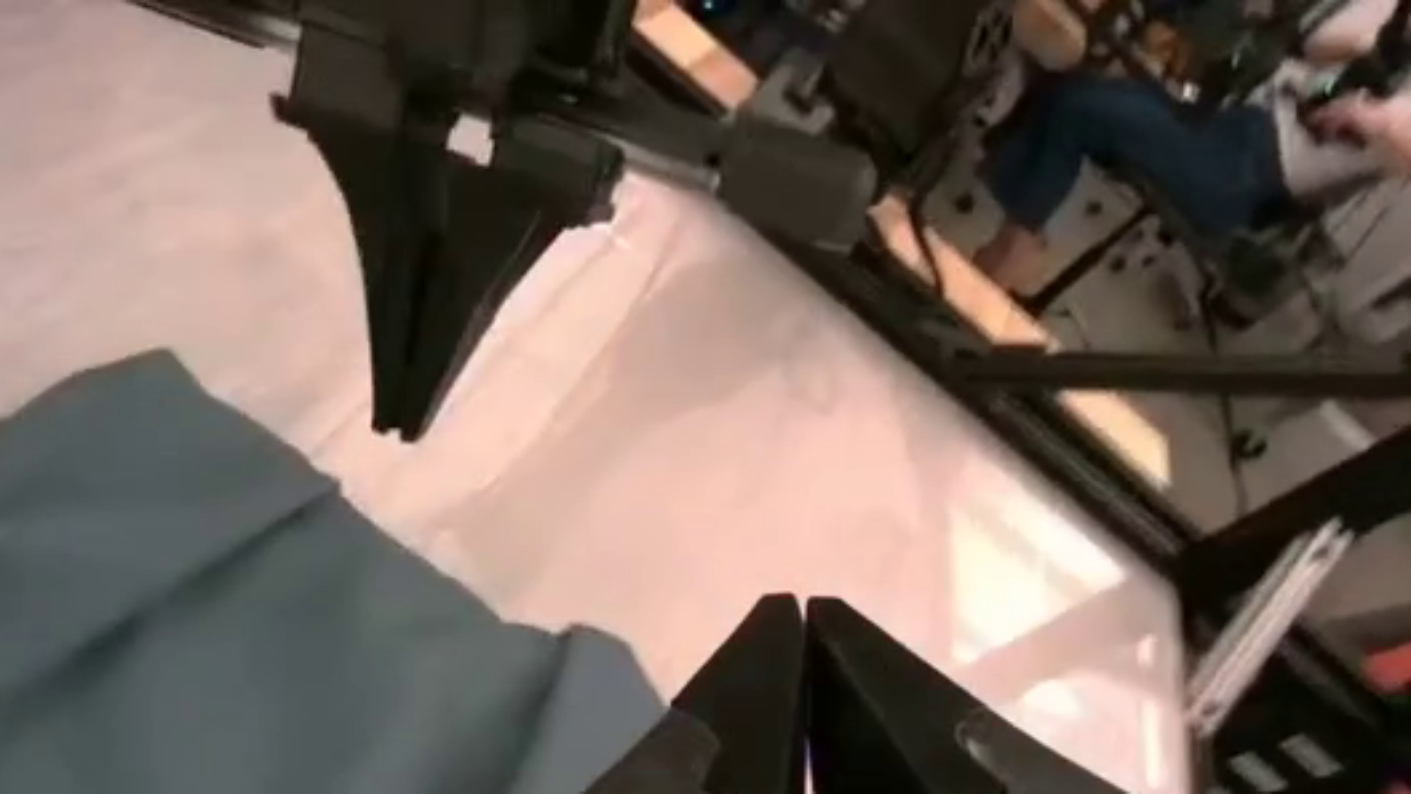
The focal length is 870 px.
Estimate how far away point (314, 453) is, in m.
0.30
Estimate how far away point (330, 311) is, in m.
0.33
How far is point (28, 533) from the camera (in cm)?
19.8
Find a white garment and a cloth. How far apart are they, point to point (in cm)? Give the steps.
White garment: pixel (1310, 177), depth ≈ 206.7 cm
Cloth: pixel (1096, 118), depth ≈ 215.8 cm
Gap in the image plane ≈ 51.2 cm
Depth gap = 215.8 - 206.7 = 9.1 cm
Distance = √(gap in the image plane² + depth gap²) = √(51.2² + 9.1²) = 52.0 cm
